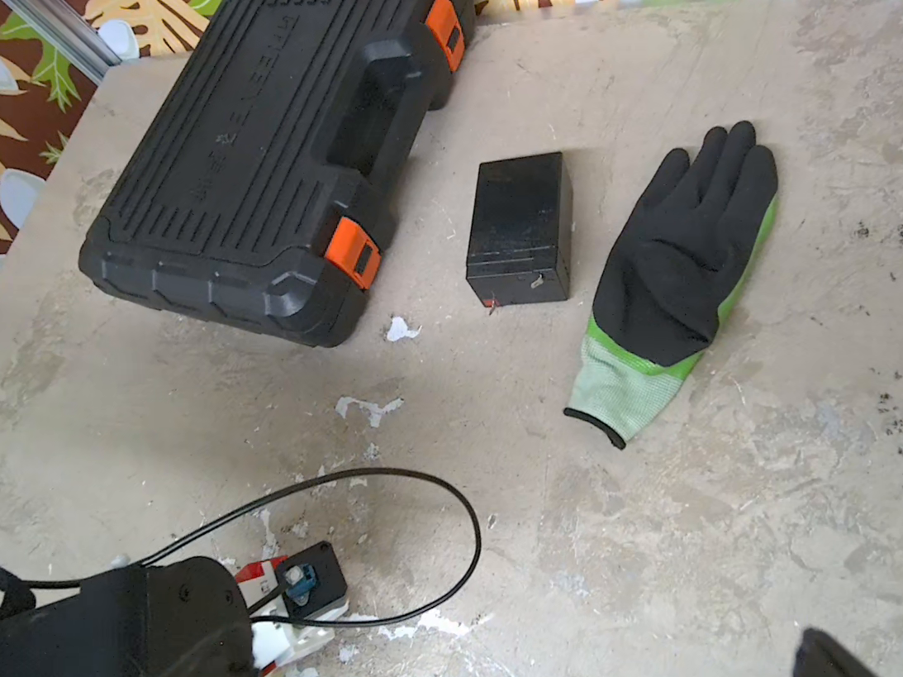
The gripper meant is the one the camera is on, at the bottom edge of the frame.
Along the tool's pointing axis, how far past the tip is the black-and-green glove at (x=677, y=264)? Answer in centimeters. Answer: About 30.9 centimeters.
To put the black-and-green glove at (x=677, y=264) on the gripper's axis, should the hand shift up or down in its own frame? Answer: Down.
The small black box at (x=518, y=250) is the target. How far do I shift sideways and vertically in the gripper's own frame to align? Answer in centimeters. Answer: 0.2 centimeters to the right and 3.4 centimeters down.
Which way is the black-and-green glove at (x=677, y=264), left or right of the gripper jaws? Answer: Right.
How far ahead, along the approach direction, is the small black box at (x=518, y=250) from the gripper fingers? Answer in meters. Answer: About 0.326 meters.
